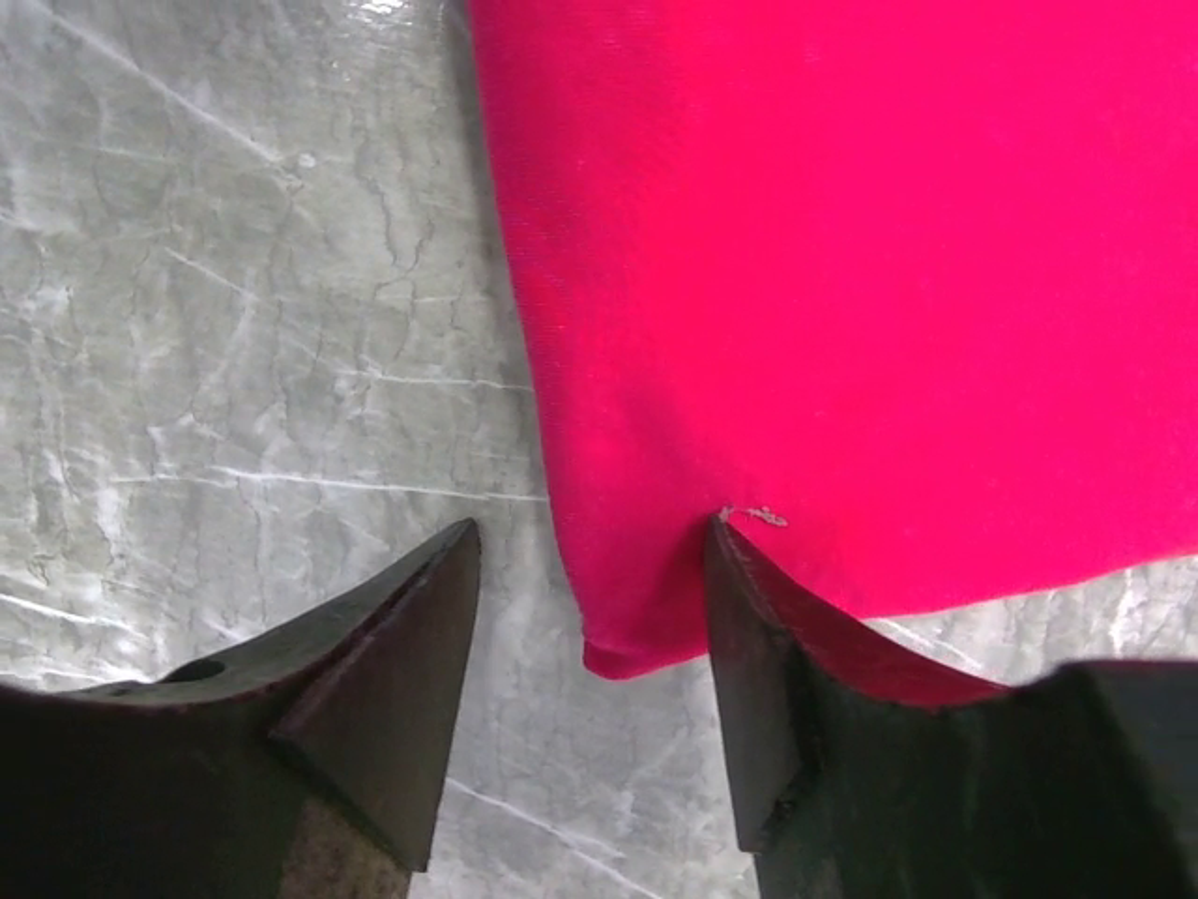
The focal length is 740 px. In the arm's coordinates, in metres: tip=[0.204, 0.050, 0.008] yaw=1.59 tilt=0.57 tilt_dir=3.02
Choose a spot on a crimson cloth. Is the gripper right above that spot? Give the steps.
Crimson cloth: pixel (854, 257)
Where the gripper would land: (587, 536)
Gap right in the image ≈ 0.049 m
Gap up in the image ≈ 0.054 m
Image right, in the arm's axes = (cos(yaw), sin(yaw)) = (cos(1.59), sin(1.59)) = (-0.019, 1.000)
Image up, in the arm's axes = (-sin(yaw), cos(yaw)) = (-1.000, -0.019)
Move = gap right · image right + gap up · image up = 0.049 · (-0.019, 1.000) + 0.054 · (-1.000, -0.019) = (-0.055, 0.048) m
New position = tip + move = (0.204, 0.050) + (-0.055, 0.048) = (0.149, 0.098) m
Length of the move = √((-0.055)² + 0.048²) = 0.073 m
Lined up (within 0.02 m)? 0.073 ≥ 0.02, so no
